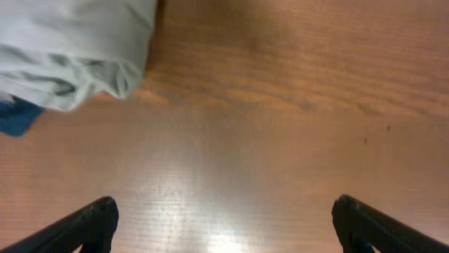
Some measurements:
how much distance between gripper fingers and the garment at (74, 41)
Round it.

around 16 centimeters

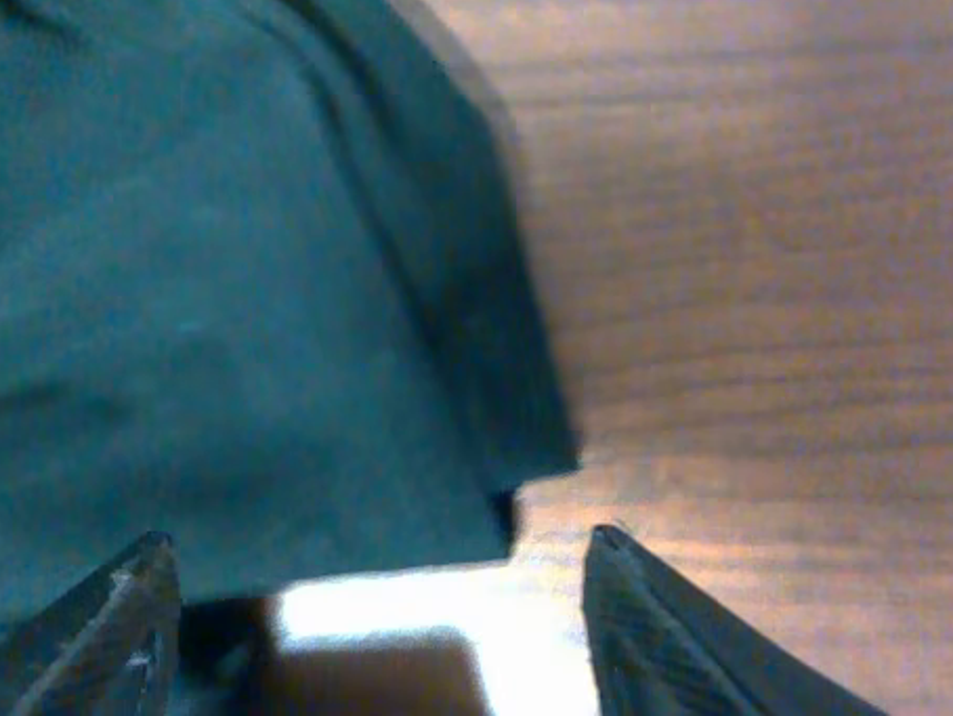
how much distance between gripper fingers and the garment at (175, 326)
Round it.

around 11 centimeters

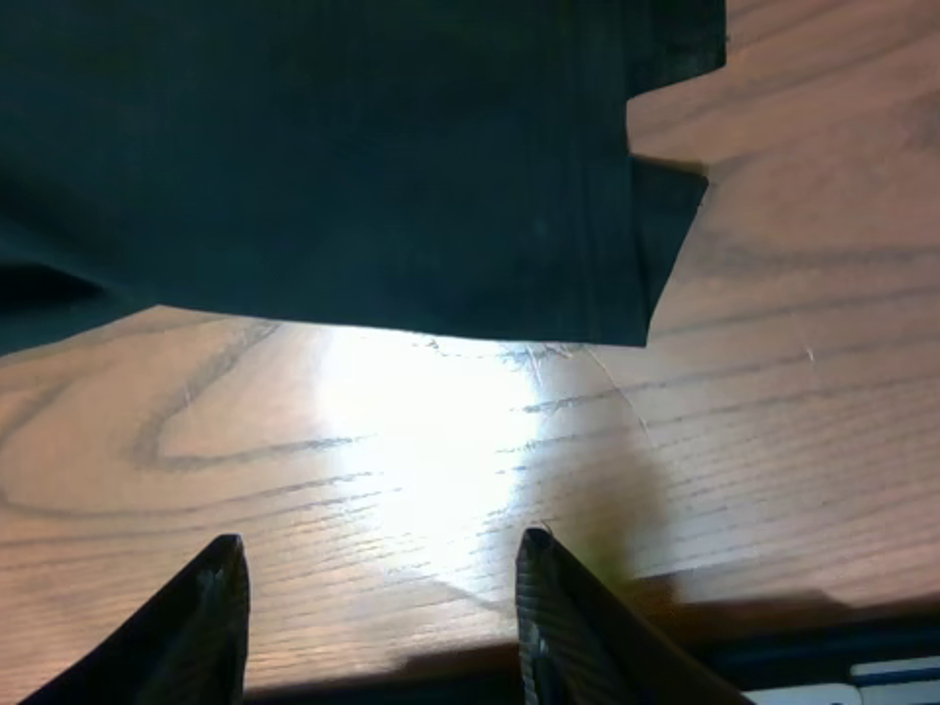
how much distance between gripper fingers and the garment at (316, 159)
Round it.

around 16 centimeters

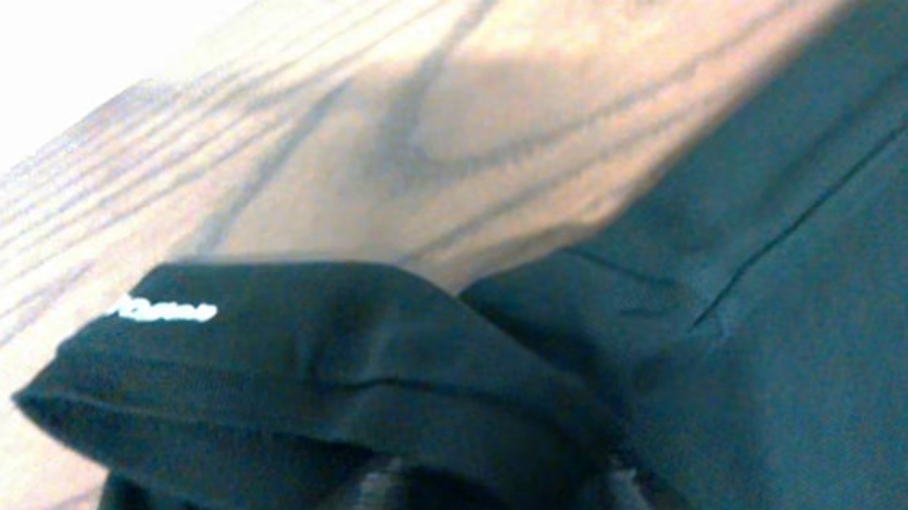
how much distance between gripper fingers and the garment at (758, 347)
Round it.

around 7 centimeters

